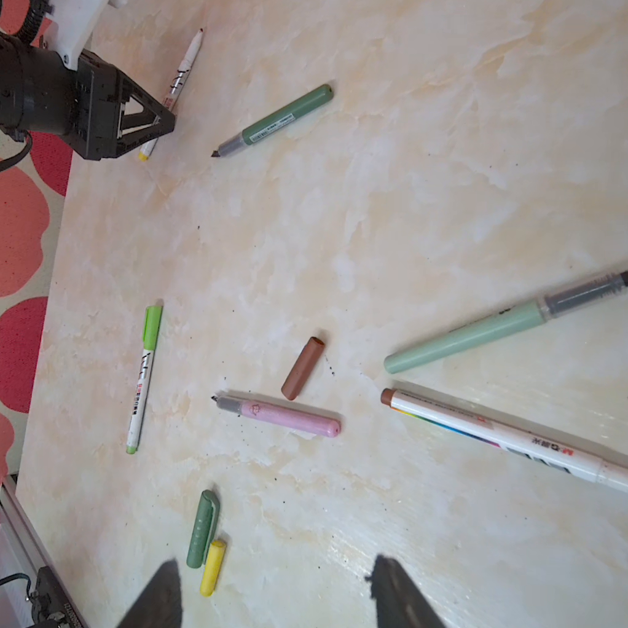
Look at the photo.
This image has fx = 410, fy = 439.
1. Which way must the camera pan, right or left, for the yellow cap at (215, 557) to leave the frame without ever passing the middle?
right
2. If someone slid the yellow cap at (215, 557) farther out on the gripper's same side, would it move left or right as seen by the camera?
left
